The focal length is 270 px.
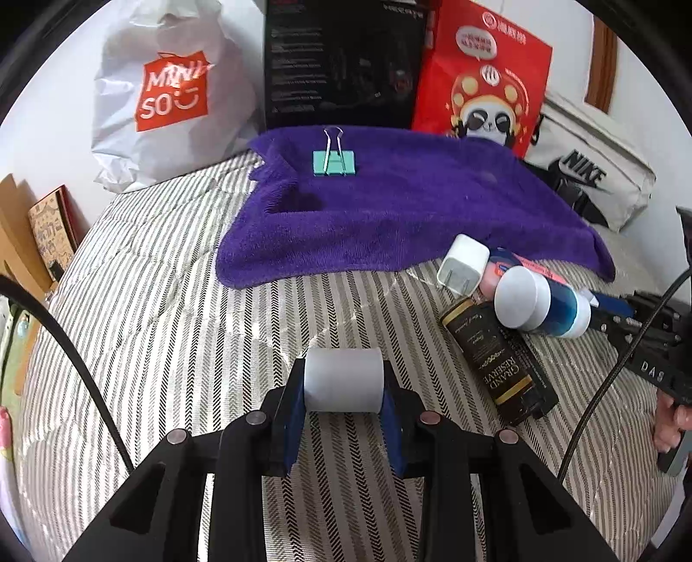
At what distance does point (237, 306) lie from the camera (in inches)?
5.87

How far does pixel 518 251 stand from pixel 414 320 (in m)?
0.122

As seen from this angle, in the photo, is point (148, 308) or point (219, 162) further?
point (219, 162)

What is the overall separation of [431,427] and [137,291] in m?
0.199

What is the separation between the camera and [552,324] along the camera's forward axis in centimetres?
11.7

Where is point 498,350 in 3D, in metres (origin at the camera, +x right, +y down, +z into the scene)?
(0.084, 0.027, 0.122)

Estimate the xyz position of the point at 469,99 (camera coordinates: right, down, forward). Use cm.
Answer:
(18.4, -28.9, 26.6)

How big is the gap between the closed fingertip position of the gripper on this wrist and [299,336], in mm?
28

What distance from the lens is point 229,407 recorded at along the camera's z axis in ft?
0.366

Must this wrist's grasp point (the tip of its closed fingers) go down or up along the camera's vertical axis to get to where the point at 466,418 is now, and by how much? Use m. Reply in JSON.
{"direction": "down", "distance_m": 0.024}

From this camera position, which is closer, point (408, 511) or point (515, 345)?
point (408, 511)

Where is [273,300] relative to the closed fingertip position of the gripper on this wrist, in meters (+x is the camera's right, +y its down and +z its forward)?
(-0.040, -0.034, 0.023)

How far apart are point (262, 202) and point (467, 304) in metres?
0.135

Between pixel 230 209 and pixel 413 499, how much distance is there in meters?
0.248

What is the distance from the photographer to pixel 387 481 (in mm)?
94

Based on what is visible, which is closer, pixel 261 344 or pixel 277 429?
pixel 277 429

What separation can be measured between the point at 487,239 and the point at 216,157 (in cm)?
31.3

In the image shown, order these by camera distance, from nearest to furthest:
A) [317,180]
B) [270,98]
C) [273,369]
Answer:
1. [273,369]
2. [317,180]
3. [270,98]

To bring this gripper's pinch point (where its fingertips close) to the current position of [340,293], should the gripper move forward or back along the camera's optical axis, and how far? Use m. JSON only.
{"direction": "forward", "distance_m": 0.029}

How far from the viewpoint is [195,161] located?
0.257 metres

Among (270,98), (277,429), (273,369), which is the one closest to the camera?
(277,429)

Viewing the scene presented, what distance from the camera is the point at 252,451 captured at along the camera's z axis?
6.3cm

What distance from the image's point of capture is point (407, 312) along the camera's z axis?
0.501ft

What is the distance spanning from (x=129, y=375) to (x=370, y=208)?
0.701 ft

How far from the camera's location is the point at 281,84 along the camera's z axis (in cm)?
24.6

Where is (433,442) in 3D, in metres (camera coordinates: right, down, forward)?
(0.027, 0.042, 0.068)

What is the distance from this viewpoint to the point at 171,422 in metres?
0.102
